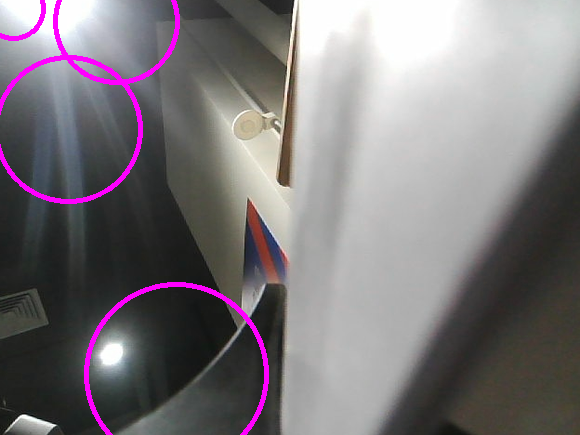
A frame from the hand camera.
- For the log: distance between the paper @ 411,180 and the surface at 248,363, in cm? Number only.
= 5.0
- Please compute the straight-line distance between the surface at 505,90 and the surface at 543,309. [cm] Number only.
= 7.2
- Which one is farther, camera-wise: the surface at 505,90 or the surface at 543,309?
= surface at 543,309
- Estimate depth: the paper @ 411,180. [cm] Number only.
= 4.4
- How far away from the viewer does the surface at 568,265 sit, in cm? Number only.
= 7.0
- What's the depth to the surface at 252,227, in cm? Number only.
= 161.6
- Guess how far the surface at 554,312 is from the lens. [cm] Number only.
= 9.0
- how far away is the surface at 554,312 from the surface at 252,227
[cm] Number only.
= 153.7
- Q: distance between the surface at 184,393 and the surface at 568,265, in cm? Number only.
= 6.1
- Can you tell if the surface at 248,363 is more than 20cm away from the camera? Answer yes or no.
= no
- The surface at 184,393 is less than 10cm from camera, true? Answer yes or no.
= yes
